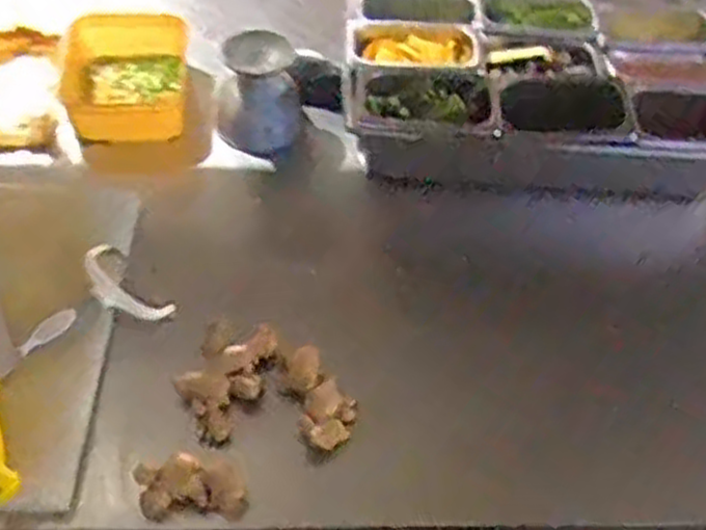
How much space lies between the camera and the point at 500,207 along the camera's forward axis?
3.425 feet

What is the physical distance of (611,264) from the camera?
1059mm

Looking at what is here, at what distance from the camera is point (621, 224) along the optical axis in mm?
1018

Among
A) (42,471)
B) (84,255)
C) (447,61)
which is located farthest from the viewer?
(447,61)

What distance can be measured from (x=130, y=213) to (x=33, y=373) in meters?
0.227

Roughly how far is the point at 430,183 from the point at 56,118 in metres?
0.488

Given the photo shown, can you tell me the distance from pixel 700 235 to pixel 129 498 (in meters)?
0.730

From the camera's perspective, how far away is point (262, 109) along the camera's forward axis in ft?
3.458

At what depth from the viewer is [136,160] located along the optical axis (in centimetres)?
109.3

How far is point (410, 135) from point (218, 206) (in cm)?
29.5

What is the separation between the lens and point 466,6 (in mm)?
1114

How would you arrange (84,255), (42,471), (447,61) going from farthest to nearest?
(447,61), (84,255), (42,471)

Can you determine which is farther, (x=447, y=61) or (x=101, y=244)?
(x=447, y=61)

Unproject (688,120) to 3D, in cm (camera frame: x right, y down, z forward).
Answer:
(43.6, -18.8, 106.2)

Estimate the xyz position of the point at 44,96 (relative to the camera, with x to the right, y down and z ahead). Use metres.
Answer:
(-0.411, -0.225, 1.101)

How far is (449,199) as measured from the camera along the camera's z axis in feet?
3.455

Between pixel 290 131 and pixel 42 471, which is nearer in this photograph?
pixel 42 471

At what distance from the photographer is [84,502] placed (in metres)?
0.762

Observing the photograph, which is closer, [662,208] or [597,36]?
[662,208]

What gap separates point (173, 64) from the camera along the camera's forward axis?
1.160 m

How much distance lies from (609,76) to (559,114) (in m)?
0.081

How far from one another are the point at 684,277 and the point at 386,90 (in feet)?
1.504

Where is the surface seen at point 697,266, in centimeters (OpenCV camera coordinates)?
(44.0, 0.2, 104.6)
